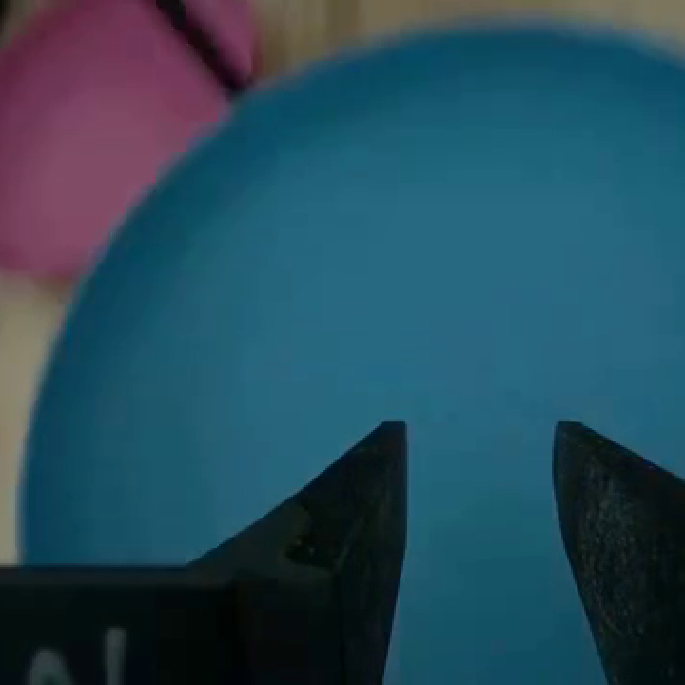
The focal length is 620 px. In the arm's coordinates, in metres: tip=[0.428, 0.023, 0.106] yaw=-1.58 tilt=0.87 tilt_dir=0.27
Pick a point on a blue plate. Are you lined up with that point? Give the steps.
Blue plate: pixel (585, 248)
Spot straight below the gripper: (544, 517)
Gap right in the image: about 0.019 m
Gap up in the image: about 0.074 m
Image right, in the arm's axes = (cos(yaw), sin(yaw)) = (cos(-1.58), sin(-1.58)) = (-0.009, -1.000)
Image up, in the arm's axes = (-sin(yaw), cos(yaw)) = (1.000, -0.009)
Move = gap right * image right + gap up * image up = 0.019 * (-0.009, -1.000) + 0.074 * (1.000, -0.009) = (0.074, -0.020) m
Goal = tip + move = (0.428, 0.023) + (0.074, -0.020) = (0.502, 0.003) m
Length of the move = sqrt(0.074^2 + (-0.020)^2) = 0.077 m
Lined up (within 0.02 m)? 0.077 >= 0.02, so no
